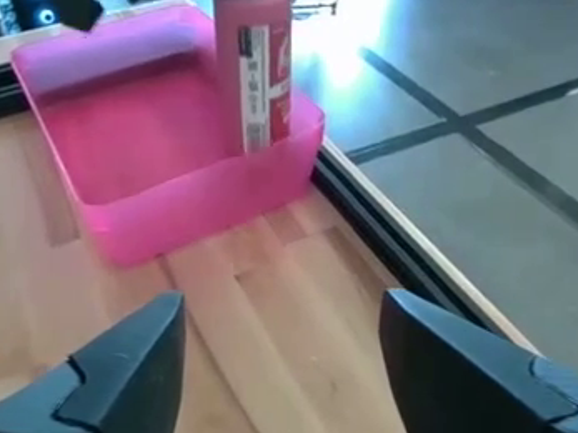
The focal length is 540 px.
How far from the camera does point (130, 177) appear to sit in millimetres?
443

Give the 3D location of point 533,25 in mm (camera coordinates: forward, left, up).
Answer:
(2510, -1085, 850)

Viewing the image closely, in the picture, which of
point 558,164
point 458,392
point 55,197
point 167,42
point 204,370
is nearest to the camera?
point 458,392

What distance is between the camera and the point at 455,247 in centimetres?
155.0

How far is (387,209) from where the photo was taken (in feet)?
1.318

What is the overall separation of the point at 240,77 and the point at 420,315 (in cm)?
28.5

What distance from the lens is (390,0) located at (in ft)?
9.015

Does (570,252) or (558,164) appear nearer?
(570,252)

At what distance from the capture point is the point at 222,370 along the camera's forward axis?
0.319 meters

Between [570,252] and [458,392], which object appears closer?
[458,392]

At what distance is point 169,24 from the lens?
544mm

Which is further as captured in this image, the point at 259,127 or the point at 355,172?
the point at 355,172

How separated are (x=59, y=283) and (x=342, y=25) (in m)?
2.422

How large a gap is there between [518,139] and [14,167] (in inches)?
70.20

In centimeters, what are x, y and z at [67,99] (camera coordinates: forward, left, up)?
(52.3, 22.0, 11.7)

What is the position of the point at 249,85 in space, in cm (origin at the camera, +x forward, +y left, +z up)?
(35.2, 2.7, 8.5)

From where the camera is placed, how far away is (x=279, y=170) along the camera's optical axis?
0.390 metres

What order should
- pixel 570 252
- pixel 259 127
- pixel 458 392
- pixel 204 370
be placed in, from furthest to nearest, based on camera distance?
pixel 570 252
pixel 259 127
pixel 204 370
pixel 458 392

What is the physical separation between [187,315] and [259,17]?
0.191 meters

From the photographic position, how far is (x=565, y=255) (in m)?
1.525

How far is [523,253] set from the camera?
1530 millimetres

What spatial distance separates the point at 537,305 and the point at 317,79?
1.235 meters

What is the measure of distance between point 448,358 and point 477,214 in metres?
1.649
